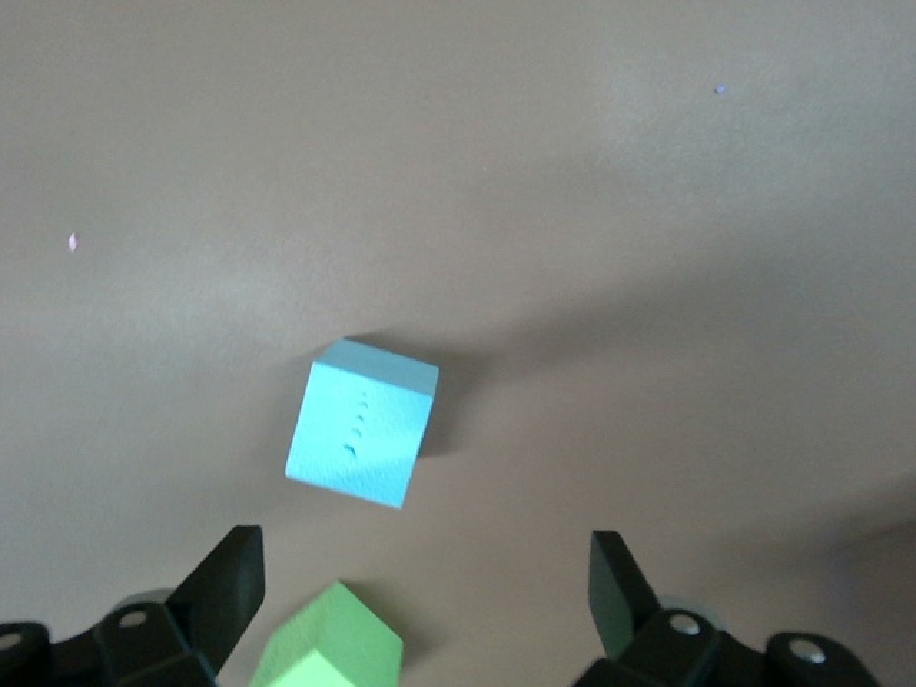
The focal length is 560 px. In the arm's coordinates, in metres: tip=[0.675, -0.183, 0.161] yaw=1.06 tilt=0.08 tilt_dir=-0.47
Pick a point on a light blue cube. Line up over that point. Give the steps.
Light blue cube: at (361, 425)
Where the gripper would land: (444, 410)
Offset right in the image ≈ -0.037 m
Offset up in the image ≈ 0.010 m (measured in the arm's xy plane; from this camera angle, the point appears below the landing spot)
Image right, in the arm's axes = (cos(yaw), sin(yaw)) = (cos(1.06), sin(1.06)) = (0.489, 0.872)
Image up, in the arm's axes = (-sin(yaw), cos(yaw)) = (-0.872, 0.489)
Move = offset right * image right + offset up * image up = -0.037 * (0.489, 0.872) + 0.010 * (-0.872, 0.489) = (-0.027, -0.027) m
Target = tip + move = (0.675, -0.183) + (-0.027, -0.027) = (0.648, -0.210) m
Distance to move = sqrt((-0.027)^2 + (-0.027)^2) = 0.038 m
Lined up before moving (within 0.02 m)? 0.038 >= 0.02, so no
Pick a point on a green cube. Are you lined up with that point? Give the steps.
Green cube: at (334, 651)
Where the gripper would land: (444, 410)
Offset right in the image ≈ -0.062 m
Offset up in the image ≈ -0.122 m
Image right, in the arm's axes = (cos(yaw), sin(yaw)) = (cos(1.06), sin(1.06)) = (0.489, 0.872)
Image up, in the arm's axes = (-sin(yaw), cos(yaw)) = (-0.872, 0.489)
Move = offset right * image right + offset up * image up = -0.062 * (0.489, 0.872) + (-0.122) * (-0.872, 0.489) = (0.076, -0.114) m
Target = tip + move = (0.675, -0.183) + (0.076, -0.114) = (0.751, -0.297) m
Distance to move = sqrt(0.076^2 + (-0.114)^2) = 0.137 m
Lined up (within 0.02 m)? 0.137 >= 0.02, so no
